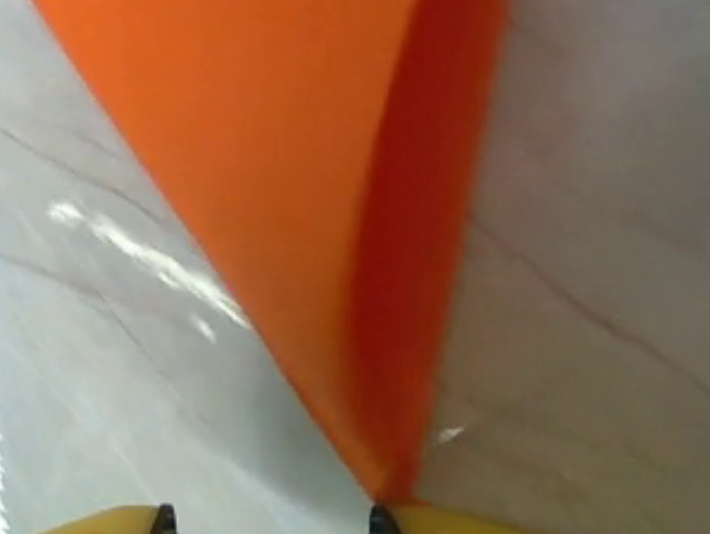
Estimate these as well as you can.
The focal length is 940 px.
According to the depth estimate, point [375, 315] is 8 cm from the camera.
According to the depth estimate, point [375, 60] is 7 cm from the camera.
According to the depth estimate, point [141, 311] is 10 cm from the camera.
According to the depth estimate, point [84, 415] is 11 cm from the camera.
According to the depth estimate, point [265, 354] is 9 cm from the camera.
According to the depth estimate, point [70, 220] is 10 cm from the camera.
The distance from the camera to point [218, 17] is 7 cm.
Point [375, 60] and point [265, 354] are 3 cm apart.
